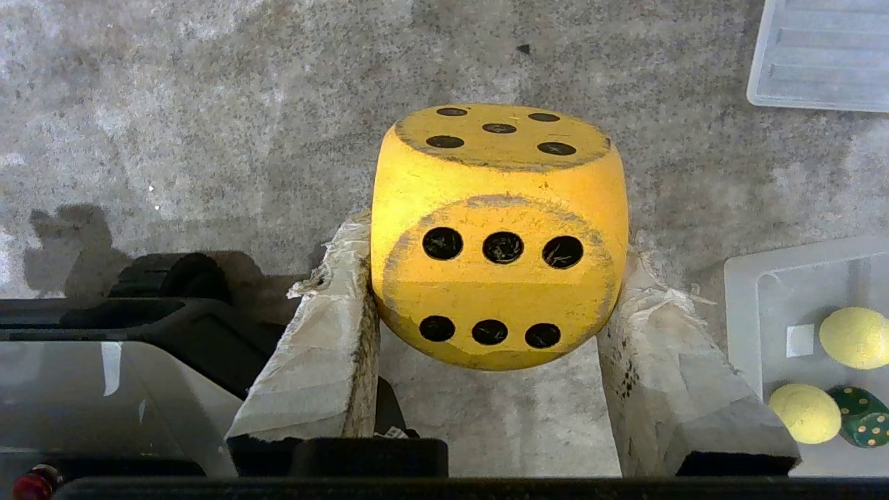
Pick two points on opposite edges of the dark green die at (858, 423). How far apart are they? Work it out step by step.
Actual span ~ 6.5 cm
Edge pixels: (858, 387), (858, 446)
Span in the image = 446 - 387 = 59 px
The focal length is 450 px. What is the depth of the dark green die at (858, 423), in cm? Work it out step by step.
Depth = focal length * actual span / span in the image = 450 * 6.5 / 59 = 49.6 cm
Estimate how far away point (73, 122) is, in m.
0.509
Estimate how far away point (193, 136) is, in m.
0.505
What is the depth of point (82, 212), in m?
0.538
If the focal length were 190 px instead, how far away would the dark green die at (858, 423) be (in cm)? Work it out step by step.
Depth = focal length * actual span / span in the image = 190 * 6.5 / 59 = 20.9 cm
